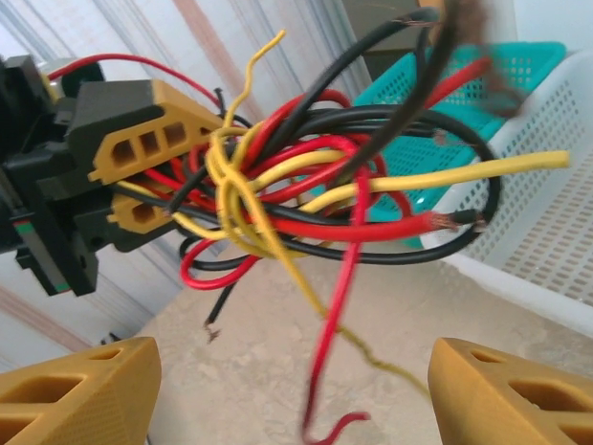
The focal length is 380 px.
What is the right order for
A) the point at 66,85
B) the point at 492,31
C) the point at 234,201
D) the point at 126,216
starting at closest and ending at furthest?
the point at 234,201 < the point at 126,216 < the point at 66,85 < the point at 492,31

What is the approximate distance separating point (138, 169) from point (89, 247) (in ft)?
0.145

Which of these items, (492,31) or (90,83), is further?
(492,31)

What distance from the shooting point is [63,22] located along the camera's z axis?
0.524 metres

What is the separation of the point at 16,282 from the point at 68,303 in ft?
0.282

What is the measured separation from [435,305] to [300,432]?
20.5 centimetres

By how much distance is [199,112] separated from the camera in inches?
6.58

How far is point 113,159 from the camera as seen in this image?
0.487ft

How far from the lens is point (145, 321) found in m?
0.731

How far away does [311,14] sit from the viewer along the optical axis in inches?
28.85

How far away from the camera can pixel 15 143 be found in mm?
140

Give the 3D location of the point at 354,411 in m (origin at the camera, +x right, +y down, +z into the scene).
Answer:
(0.061, 0.197, 0.395)

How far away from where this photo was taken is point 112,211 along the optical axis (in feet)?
0.524

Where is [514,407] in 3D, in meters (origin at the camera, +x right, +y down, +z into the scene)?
(0.036, 0.030, 0.062)

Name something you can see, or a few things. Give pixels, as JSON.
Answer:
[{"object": "cables", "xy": [295, 192]}]

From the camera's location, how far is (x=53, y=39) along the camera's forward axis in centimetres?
52.4

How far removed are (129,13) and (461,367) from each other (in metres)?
0.666

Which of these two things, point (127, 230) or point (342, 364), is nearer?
point (127, 230)
